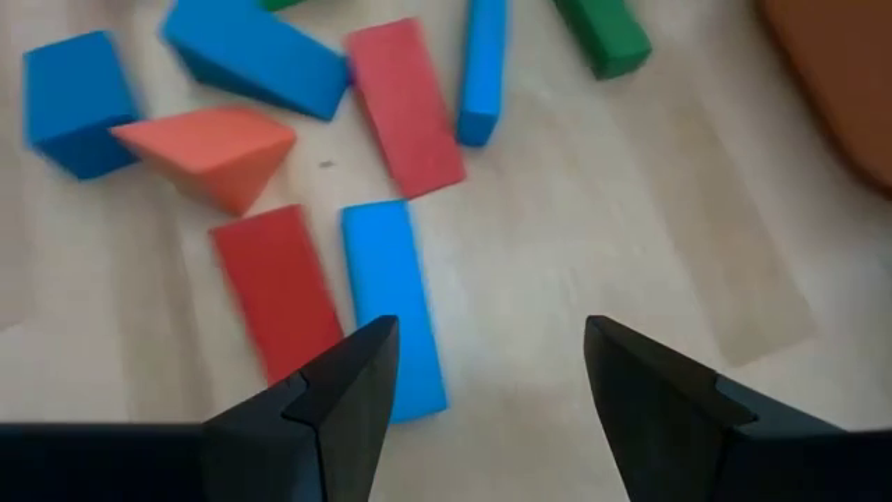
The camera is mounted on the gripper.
**how much left or right till im lined up with the red bar located at (279,285)
(Unit: cm) Round it. Number only. Count right as positive.**
-7

**how far in front of the tool tip is the red bar located at (279,285), along the approach
(Unit: cm) Round it. Number only.**
4

